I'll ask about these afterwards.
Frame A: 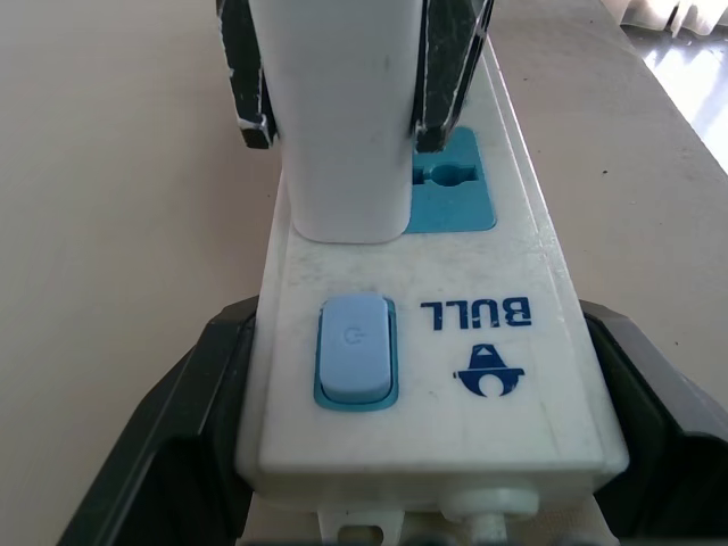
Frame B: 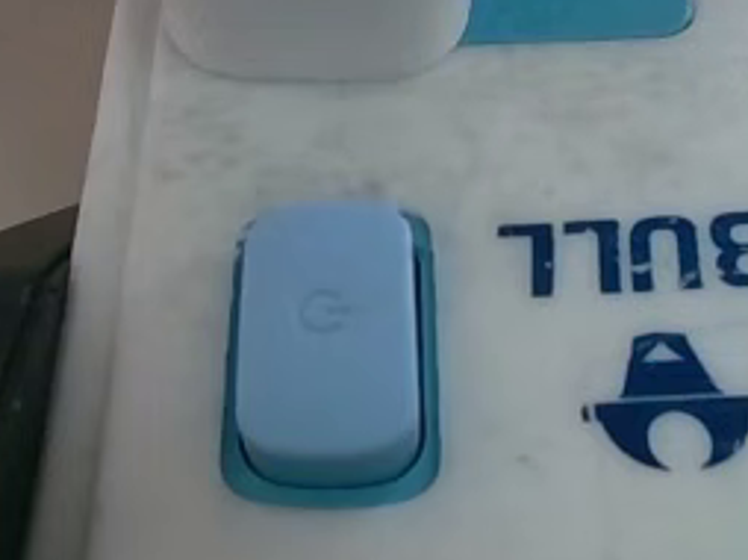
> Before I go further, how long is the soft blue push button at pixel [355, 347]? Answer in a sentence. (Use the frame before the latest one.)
The physical length of the soft blue push button at pixel [355, 347] comes to roughly 0.020 m.
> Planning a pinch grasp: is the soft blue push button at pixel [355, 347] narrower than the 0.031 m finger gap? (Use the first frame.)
yes
